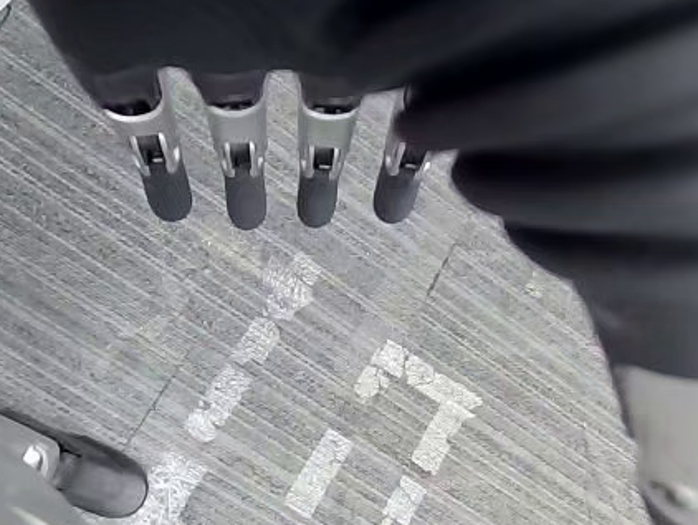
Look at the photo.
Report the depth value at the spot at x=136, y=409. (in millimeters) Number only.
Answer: 554
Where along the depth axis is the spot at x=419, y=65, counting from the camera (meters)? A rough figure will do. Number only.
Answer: 0.07
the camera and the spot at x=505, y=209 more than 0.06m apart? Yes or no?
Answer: Yes
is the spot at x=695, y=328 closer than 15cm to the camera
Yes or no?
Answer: Yes
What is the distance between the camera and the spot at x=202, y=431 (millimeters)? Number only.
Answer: 576
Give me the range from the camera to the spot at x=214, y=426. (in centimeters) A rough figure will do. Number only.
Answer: 58
